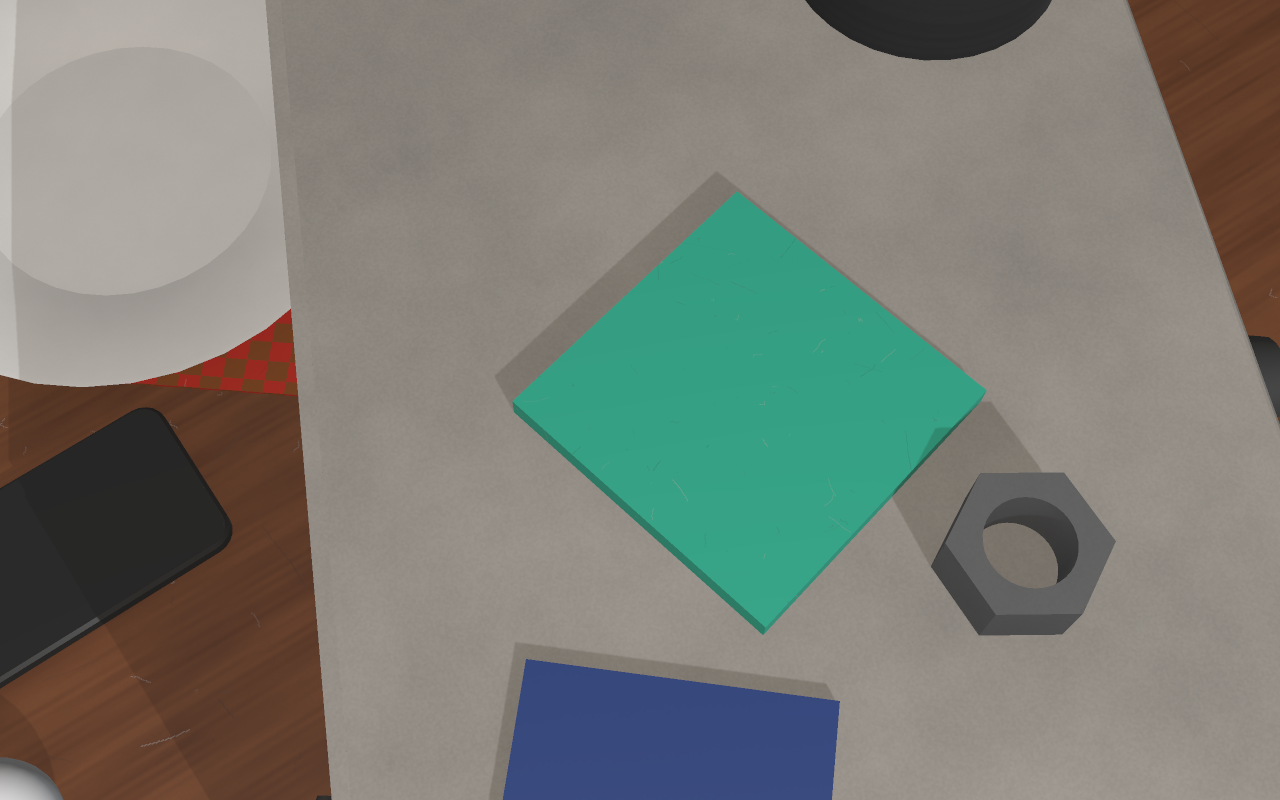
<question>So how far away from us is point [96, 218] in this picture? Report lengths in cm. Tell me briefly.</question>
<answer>The camera is 67.7cm from point [96, 218].</answer>
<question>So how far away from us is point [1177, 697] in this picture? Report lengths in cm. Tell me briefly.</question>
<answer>The camera is 33.6cm from point [1177, 697].</answer>
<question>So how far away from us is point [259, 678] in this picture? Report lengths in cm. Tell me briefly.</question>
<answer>The camera is 60.1cm from point [259, 678].</answer>
